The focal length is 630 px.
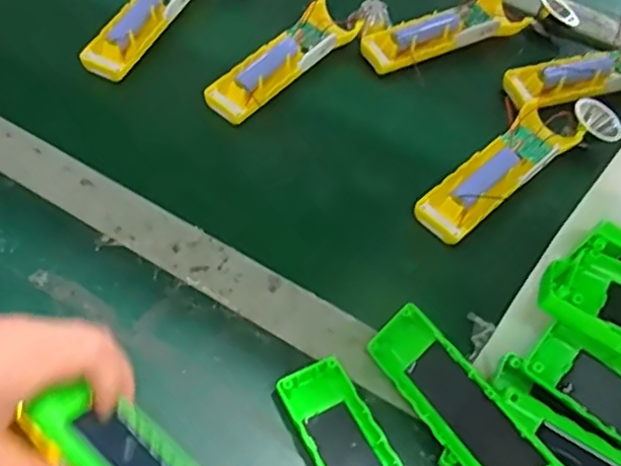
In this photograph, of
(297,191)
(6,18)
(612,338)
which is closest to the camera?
(612,338)

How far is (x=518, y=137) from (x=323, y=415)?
0.28 meters

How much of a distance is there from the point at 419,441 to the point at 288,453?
0.267ft

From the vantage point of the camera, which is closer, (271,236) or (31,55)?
(271,236)

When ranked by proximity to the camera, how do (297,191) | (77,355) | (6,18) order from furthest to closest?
(6,18)
(297,191)
(77,355)

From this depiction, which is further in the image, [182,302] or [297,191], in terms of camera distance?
[297,191]

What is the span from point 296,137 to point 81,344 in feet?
0.95

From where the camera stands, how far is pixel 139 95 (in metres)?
0.59

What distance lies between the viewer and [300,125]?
21.26 inches

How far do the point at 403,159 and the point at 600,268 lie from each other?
211 millimetres

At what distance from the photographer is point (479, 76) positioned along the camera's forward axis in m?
0.61

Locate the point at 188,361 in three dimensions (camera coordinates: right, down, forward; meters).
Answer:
(-0.079, 0.083, 0.403)

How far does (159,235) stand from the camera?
17.75 inches

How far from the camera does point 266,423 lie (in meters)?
0.39

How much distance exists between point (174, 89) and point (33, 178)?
177 mm

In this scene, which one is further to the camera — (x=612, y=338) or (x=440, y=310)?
(x=440, y=310)

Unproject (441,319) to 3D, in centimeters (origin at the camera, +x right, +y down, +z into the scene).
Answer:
(11.7, 7.7, 57.6)

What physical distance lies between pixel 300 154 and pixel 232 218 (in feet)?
0.27

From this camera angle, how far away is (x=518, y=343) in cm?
41.2

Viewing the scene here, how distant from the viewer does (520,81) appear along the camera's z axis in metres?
0.59

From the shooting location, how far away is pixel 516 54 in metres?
0.65

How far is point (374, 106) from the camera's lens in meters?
0.56

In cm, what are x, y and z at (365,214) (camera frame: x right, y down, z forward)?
(4.9, -1.6, 56.9)
